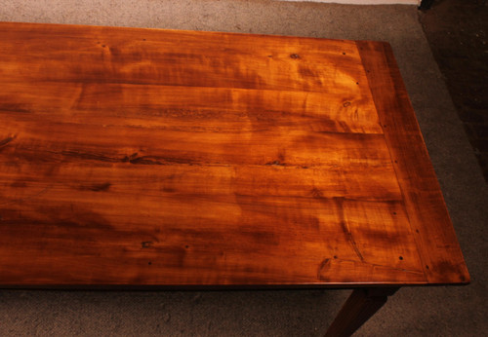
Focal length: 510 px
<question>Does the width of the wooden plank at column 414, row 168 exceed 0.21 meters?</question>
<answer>no</answer>
